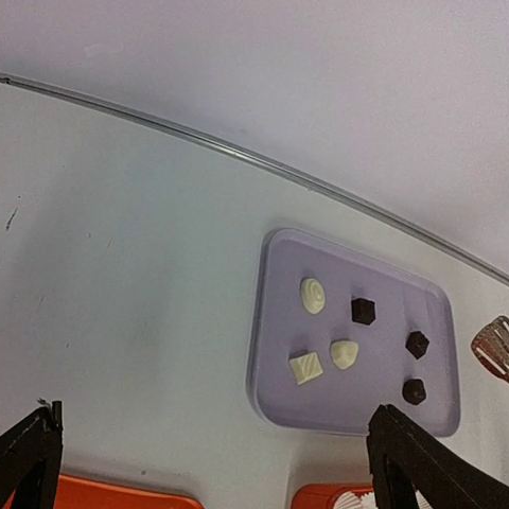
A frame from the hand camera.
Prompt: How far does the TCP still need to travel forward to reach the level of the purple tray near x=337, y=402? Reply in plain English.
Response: In the gripper's forward direction, the gap from the tips to the purple tray measures 17.3 cm.

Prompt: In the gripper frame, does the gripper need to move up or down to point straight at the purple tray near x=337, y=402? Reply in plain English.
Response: In the tool frame, pointing straight at the purple tray near x=337, y=402 requires the gripper to move down.

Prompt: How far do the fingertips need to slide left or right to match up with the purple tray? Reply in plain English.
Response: I need to move sideways to line up with the purple tray, and the move is 12.5 cm right.

